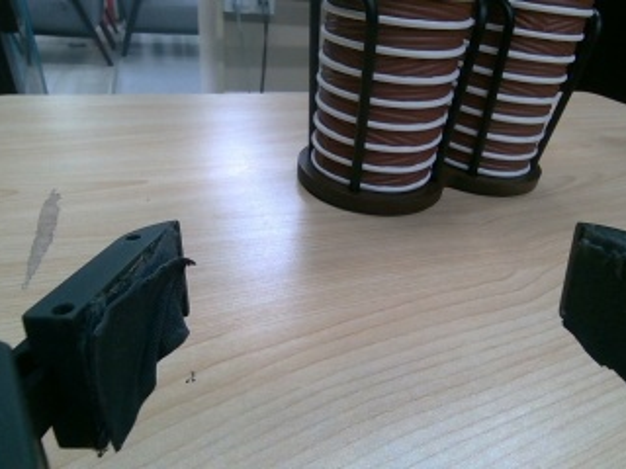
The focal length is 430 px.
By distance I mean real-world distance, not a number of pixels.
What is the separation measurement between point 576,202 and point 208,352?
0.964 feet

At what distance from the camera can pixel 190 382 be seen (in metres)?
0.161

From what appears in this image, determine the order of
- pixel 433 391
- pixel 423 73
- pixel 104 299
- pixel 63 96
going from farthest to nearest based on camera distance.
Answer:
pixel 63 96
pixel 423 73
pixel 433 391
pixel 104 299

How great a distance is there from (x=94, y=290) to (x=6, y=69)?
4.840 ft

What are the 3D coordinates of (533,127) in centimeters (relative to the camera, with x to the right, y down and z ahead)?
(15.8, -7.6, 29.6)

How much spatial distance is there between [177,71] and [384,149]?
10.295ft

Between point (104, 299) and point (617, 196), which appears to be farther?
point (617, 196)

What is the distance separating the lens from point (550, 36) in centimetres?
26.0

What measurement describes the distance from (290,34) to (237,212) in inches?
58.12

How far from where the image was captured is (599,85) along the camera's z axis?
137.8cm

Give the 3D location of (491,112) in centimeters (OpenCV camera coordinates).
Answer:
(12.4, -8.4, 28.7)

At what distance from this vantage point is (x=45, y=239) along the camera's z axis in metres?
0.226

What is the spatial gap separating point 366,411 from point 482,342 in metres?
0.067

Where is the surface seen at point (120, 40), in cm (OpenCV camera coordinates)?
(-149.6, -151.6, 335.1)

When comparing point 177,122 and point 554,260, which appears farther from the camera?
point 177,122

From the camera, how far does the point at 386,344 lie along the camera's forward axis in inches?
7.21

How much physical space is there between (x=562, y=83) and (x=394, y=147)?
0.150 m

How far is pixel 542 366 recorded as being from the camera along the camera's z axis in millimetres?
179

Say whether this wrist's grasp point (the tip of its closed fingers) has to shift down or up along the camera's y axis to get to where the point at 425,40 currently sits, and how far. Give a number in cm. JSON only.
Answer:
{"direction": "up", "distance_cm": 10.5}

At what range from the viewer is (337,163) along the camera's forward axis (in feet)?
0.906

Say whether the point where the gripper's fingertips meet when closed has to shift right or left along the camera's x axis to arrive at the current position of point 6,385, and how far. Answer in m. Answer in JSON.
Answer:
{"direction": "left", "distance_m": 0.053}

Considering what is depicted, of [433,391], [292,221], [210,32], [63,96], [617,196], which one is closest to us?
[433,391]

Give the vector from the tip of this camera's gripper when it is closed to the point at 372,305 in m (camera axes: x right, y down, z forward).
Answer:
(0.014, 0.032, 0.093)

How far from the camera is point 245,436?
0.144m

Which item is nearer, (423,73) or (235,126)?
(423,73)

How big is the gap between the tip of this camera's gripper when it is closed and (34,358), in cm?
7.5

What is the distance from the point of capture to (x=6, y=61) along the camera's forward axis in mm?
1200
